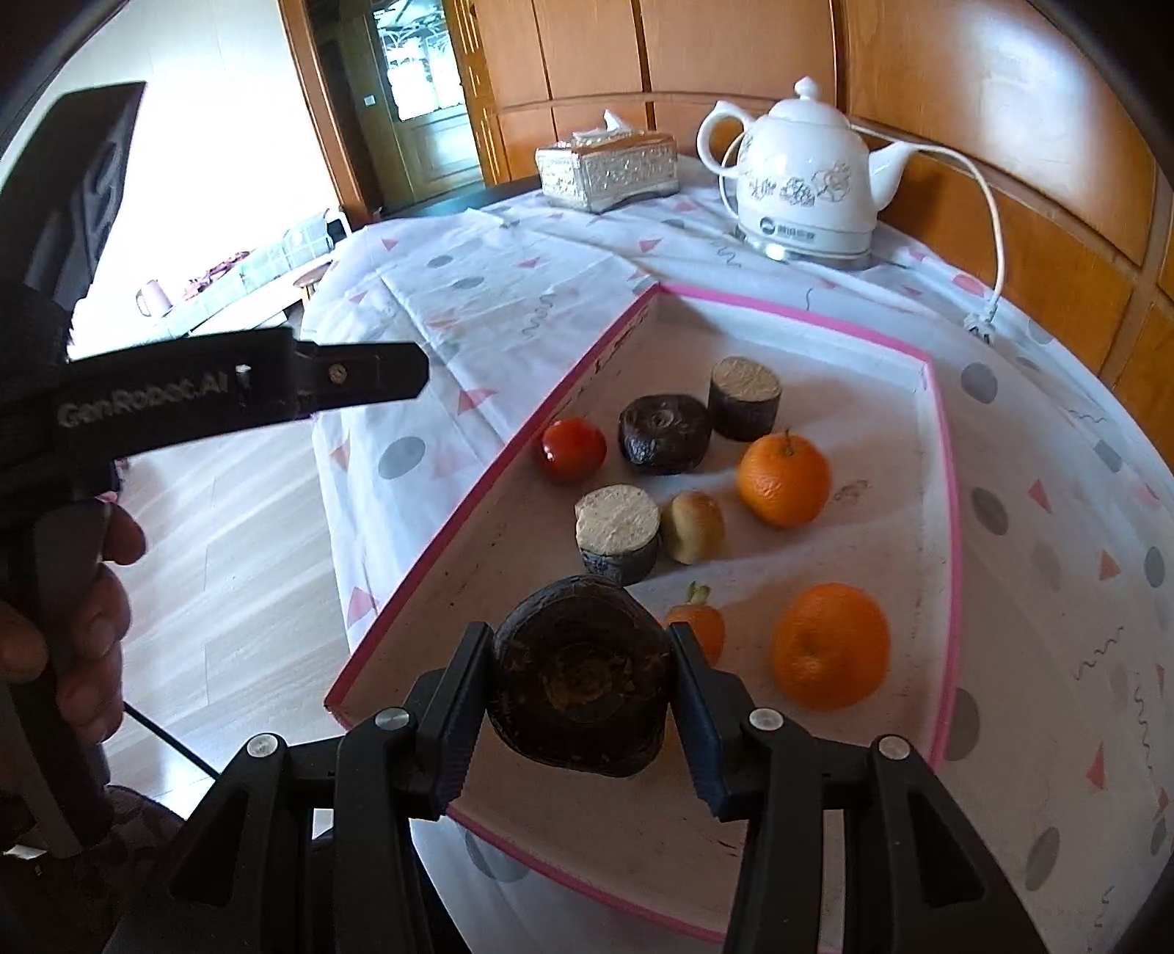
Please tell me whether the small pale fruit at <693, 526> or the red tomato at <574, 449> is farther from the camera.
red tomato
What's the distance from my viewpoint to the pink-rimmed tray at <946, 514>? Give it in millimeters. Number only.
141
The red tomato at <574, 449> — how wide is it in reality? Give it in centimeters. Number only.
2.8
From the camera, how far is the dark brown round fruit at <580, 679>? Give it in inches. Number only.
3.8
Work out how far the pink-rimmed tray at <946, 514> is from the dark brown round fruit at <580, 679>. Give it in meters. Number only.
0.163
